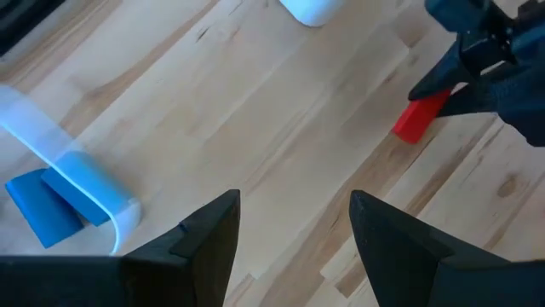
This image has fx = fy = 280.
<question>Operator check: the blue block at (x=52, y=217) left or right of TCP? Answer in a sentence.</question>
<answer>Relative to the end effector, the blue block at (x=52, y=217) falls on the left.</answer>
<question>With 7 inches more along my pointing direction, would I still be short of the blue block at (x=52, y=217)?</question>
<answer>nope</answer>
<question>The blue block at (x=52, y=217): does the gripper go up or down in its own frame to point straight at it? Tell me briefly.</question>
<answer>Move the gripper down.</answer>
